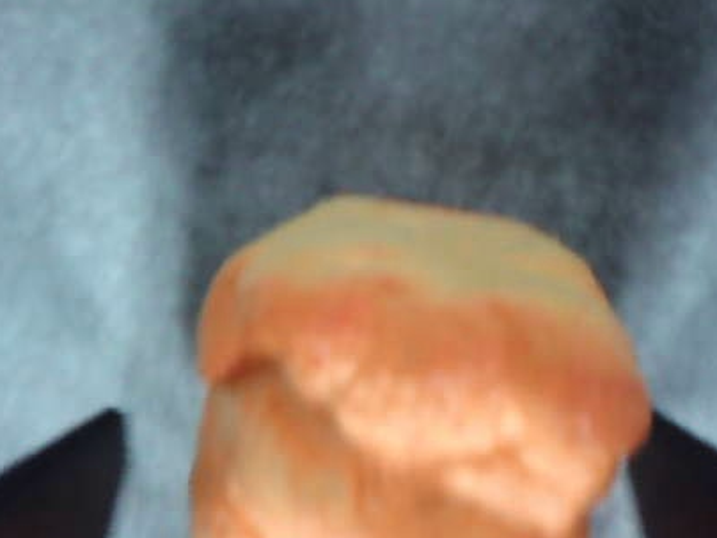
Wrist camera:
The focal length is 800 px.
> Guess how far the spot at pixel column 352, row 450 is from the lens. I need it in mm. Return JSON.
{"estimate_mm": 96}
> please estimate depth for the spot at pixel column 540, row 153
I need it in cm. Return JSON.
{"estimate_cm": 11.7}
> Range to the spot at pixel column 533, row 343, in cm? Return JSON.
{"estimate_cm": 9.4}
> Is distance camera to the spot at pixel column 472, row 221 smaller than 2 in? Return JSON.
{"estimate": false}
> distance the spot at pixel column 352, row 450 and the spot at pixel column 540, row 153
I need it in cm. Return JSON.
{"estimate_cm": 5.2}
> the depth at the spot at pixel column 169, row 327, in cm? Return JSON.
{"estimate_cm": 14.0}
